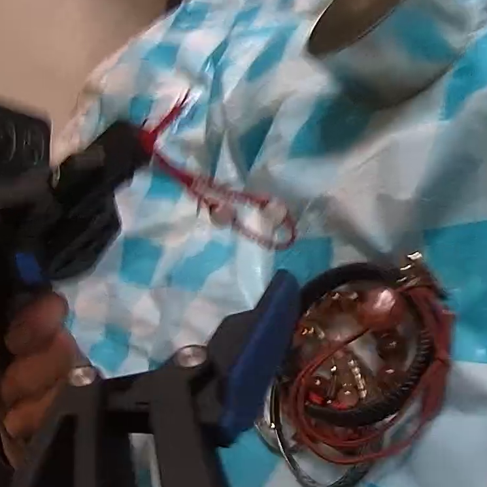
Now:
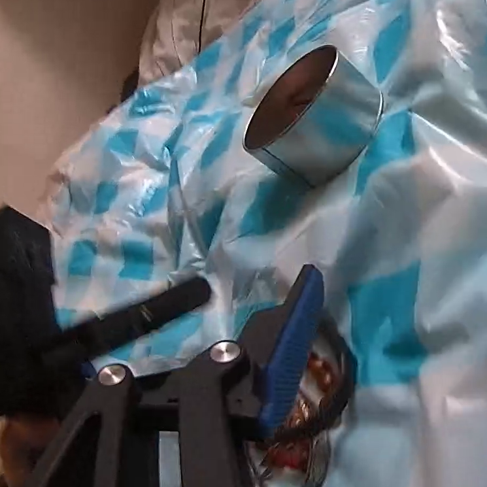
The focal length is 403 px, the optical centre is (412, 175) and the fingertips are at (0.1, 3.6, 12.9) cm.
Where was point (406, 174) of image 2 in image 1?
out of view
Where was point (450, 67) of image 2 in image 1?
out of view
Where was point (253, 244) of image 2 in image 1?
[305, 168]
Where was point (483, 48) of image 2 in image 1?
out of view
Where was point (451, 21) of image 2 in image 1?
out of view
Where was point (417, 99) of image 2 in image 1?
out of view
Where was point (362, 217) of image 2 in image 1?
[456, 144]
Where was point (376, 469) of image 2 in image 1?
[458, 468]
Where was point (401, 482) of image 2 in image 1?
out of view
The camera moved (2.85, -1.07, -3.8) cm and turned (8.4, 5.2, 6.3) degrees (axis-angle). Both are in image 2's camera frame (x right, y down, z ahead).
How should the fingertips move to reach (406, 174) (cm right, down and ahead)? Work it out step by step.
In image 1: out of view, so can't triangulate
Estimated depth ~ 19.4 cm
Right of the camera = (x - centre x) * depth / focal length = (406 - 412) * 19.4 / 403 = -0.3 cm
Down from the camera = (y - centre y) * depth / focal length = (174 - 175) * 19.4 / 403 = 0.0 cm
From the fingertips = (right, down, depth) - fingertips = (-0.3, 0.0, 19.4) - (0.1, 3.6, 12.9) = (-0.4, -3.6, 6.5) cm
If I closed now, would that point be between the fingertips? no
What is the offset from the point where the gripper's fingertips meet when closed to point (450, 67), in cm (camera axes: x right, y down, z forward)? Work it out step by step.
In image 1: out of view, so can't triangulate
Estimated depth ~ 21.3 cm
Right of the camera ~ 2.0 cm
Down from the camera ~ -5.9 cm
From the fingertips = (right, down, depth) - fingertips = (2.0, -5.9, 21.3) - (0.1, 3.6, 12.9) = (1.9, -9.5, 8.4) cm
If I closed now, would that point be between the fingertips? no
